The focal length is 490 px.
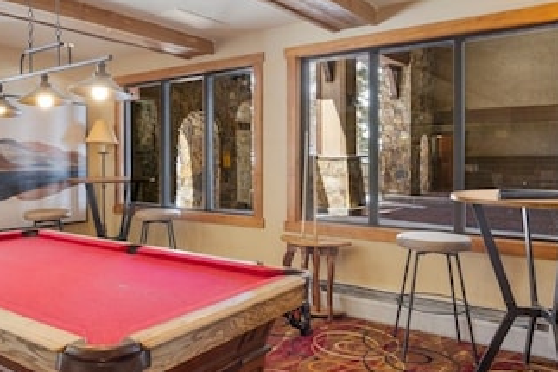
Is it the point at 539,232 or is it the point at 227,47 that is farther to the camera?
the point at 227,47

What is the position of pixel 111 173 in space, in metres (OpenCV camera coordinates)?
(-2.29, -0.17, 6.30)

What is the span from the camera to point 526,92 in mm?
6652

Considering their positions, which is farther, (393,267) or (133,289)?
(393,267)

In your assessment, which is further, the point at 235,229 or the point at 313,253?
the point at 235,229

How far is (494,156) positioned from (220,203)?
344 centimetres

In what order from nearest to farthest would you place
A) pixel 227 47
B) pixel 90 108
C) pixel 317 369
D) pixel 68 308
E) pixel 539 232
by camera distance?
pixel 68 308
pixel 317 369
pixel 539 232
pixel 227 47
pixel 90 108

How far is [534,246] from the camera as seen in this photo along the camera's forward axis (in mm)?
3932

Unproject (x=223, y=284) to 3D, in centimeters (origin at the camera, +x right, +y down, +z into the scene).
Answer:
(-27, 45, 224)

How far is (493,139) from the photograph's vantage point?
261 inches

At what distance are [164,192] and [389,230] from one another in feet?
9.20

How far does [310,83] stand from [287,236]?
1556 mm

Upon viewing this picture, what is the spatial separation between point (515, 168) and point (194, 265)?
4.99 m

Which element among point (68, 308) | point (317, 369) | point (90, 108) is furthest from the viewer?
point (90, 108)

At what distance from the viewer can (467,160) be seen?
453cm

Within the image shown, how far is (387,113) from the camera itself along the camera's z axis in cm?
525

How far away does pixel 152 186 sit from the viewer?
6133 mm

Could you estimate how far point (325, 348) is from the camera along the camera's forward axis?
369 centimetres

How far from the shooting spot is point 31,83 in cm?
546

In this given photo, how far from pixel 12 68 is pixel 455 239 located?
5013 mm

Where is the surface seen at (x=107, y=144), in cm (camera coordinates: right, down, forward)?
(-226, -55, 608)

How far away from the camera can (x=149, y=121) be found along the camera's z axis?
614 centimetres

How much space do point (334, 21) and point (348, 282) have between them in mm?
2353
